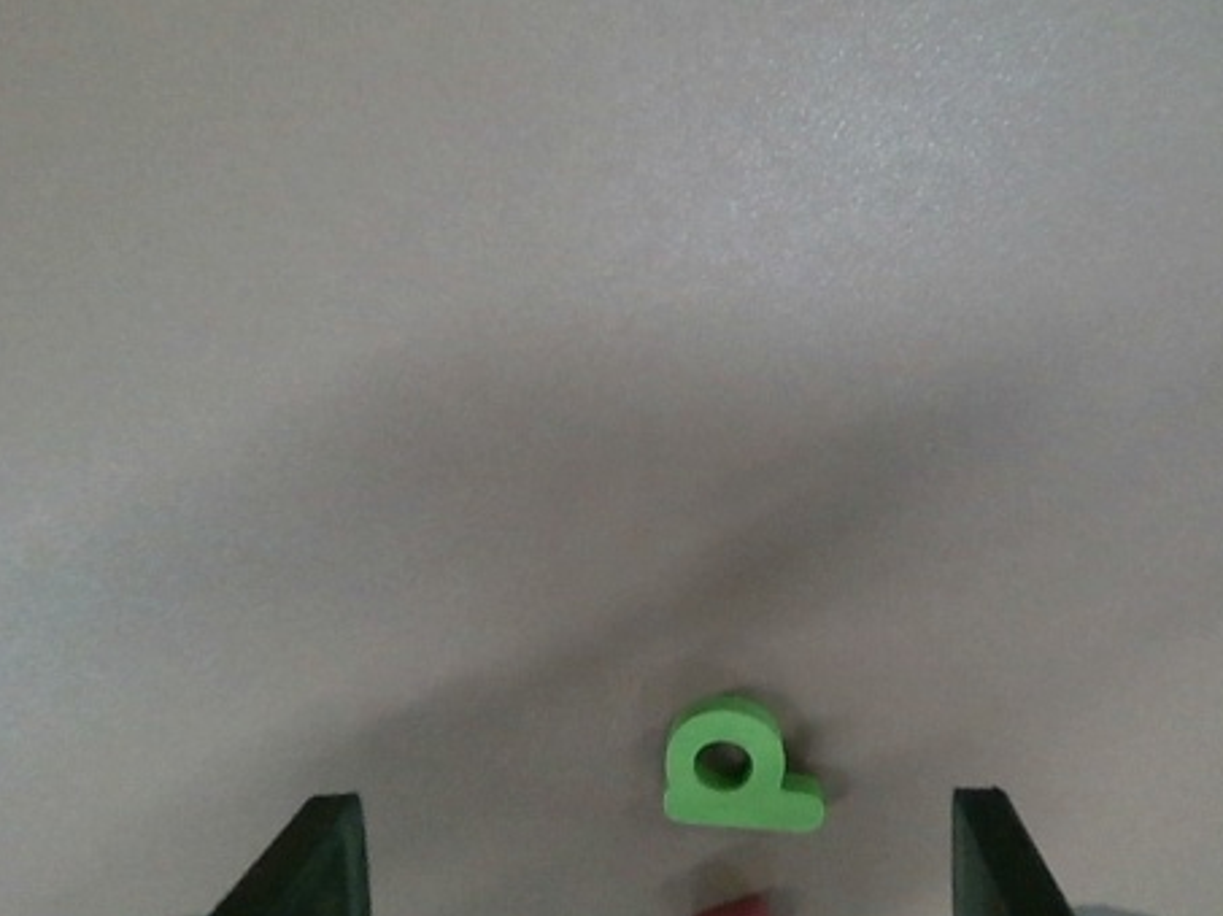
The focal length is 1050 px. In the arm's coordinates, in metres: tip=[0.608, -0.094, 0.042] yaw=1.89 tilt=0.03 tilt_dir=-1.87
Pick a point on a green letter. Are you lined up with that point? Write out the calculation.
Green letter: at (735, 766)
Going straight down, the gripper lands at: (678, 709)
Offset right in the picture ≈ 0.011 m
Offset up in the picture ≈ -0.014 m
Picture right, in the arm's axes = (cos(yaw), sin(yaw)) = (cos(1.89), sin(1.89)) = (-0.314, 0.949)
Picture up, in the arm's axes = (-sin(yaw), cos(yaw)) = (-0.949, -0.314)
Move = offset right × picture right + offset up × picture up = 0.011 × (-0.314, 0.949) + (-0.014) × (-0.949, -0.314) = (0.010, 0.015) m
Goal = tip + move = (0.608, -0.094) + (0.010, 0.015) = (0.618, -0.079) m
Length of the move = √(0.010² + 0.015²) = 0.018 m
Lined up (within 0.02 m)? 0.018 < 0.02, so yes
